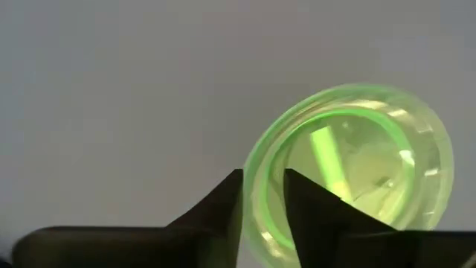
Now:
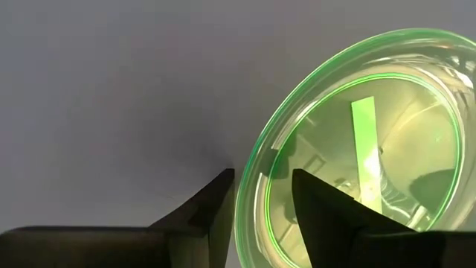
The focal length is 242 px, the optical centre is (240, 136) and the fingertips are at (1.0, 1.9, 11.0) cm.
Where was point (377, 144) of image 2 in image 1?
[338, 157]
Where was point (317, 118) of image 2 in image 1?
[295, 140]
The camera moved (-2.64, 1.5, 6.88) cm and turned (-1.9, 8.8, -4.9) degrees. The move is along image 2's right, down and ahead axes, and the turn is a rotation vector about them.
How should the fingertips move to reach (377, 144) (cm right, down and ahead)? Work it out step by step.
Same point in image 1: (338, 157)
Lens distortion: small
Corrected for the turn = (338, 157) rotated by (1.9, -8.8, 4.9) degrees = (295, 154)
Shift in x = 295 - 377 = -82 px
Pixels from centre = 295 - 240 = 55 px
Depth = (focal length * move right - pixels from centre * move ahead) / shift = (242 * (-2.64) - 55 * 6.88) / (-82) = (-638.88 - 378.4) / (-82) = -1017.28 / (-82) = 12.4 cm
Right of the camera = (x - centre x) * depth / focal length = (377 - 240) * 12.4 / 242 = 7.0 cm
Down from the camera = (y - centre y) * depth / focal length = (144 - 136) * 12.4 / 242 = 0.4 cm
From the fingertips = (right, down, depth) - fingertips = (7.0, 0.4, 12.4) - (1.0, 1.9, 11.0) = (6.0, -1.5, 1.4) cm
Between the fingers? no
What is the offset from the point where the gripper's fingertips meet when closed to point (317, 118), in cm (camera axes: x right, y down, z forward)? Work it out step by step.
Same point in image 1: (295, 140)
Lens distortion: small
Corrected for the turn = (295, 140) rotated by (1.9, -8.8, 4.9) degrees = (257, 135)
Shift in x = 257 - 317 = -60 px
Pixels from centre = 257 - 240 = 17 px
Depth = (focal length * move right - pixels from centre * move ahead) / shift = (242 * (-2.64) - 17 * 6.88) / (-60) = (-638.88 - 116.96) / (-60) = -755.84 / (-60) = 12.6 cm
Right of the camera = (x - centre x) * depth / focal length = (317 - 240) * 12.6 / 242 = 4.0 cm
Down from the camera = (y - centre y) * depth / focal length = (118 - 136) * 12.6 / 242 = -0.9 cm
From the fingertips = (right, down, depth) - fingertips = (4.0, -0.9, 12.6) - (1.0, 1.9, 11.0) = (3.0, -2.8, 1.6) cm
Between the fingers? no
